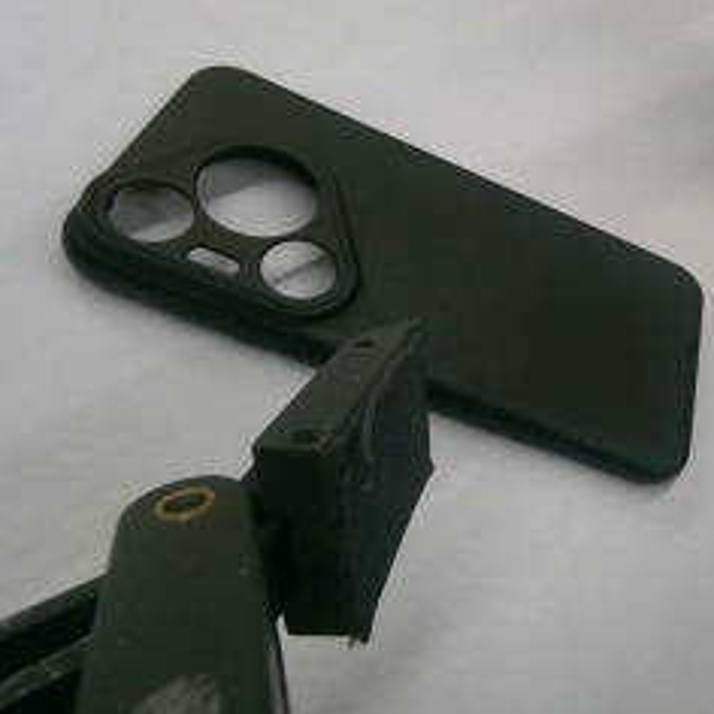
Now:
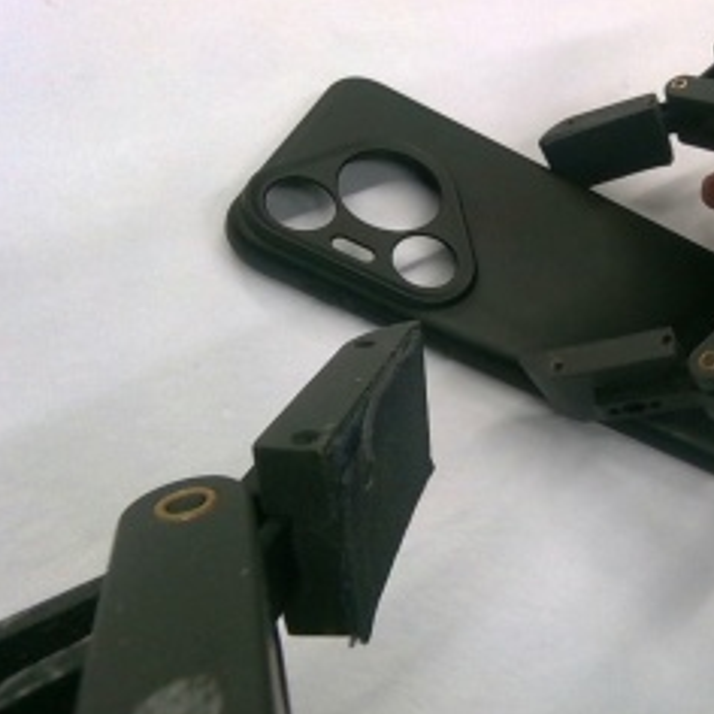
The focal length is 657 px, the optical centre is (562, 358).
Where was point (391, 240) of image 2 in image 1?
[260, 248]
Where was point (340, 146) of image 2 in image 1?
[199, 145]
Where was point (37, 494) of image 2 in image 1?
out of view
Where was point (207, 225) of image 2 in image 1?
[40, 240]
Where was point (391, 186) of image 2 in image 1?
[262, 187]
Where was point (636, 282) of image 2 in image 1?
[542, 279]
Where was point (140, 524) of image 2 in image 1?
on the gripper
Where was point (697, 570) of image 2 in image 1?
[615, 586]
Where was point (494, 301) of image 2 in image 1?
[381, 309]
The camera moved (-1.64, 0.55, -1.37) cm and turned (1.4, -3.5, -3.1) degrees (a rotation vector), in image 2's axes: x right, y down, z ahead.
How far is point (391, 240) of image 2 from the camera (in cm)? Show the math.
In image 1: (260, 248)
Lens distortion: small
Without the rotation = (260, 248) rotated by (-1.4, 3.5, 3.1) degrees = (314, 252)
Shift in x = 314 - 391 = -77 px
Pixels from centre = 314 - 562 = -248 px
Depth = (focal length * move right - pixels from centre * move ahead) / shift = (657 * (-1.64) - (-248) * (-1.37)) / (-77) = (-1077.48 - 339.76) / (-77) = -1417.24 / (-77) = 18.4 cm
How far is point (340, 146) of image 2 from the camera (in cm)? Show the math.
In image 1: (199, 145)
Lens distortion: small
Without the rotation = (199, 145) rotated by (-1.4, 3.5, 3.1) degrees = (263, 151)
Shift in x = 263 - 340 = -77 px
Pixels from centre = 263 - 562 = -299 px
Depth = (focal length * move right - pixels from centre * move ahead) / shift = (657 * (-1.64) - (-299) * (-1.37)) / (-77) = (-1077.48 - 409.63) / (-77) = -1487.11 / (-77) = 19.3 cm
